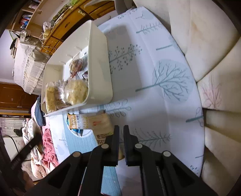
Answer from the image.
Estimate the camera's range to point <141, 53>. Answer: 19.2 centimetres
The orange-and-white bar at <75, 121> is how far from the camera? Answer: 23.3 centimetres
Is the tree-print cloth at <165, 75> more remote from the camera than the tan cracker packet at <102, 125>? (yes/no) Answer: no
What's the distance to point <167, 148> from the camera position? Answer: 15.8 centimetres
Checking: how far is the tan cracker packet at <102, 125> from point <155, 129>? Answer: 11.3 centimetres
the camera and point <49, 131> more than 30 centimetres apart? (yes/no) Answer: yes
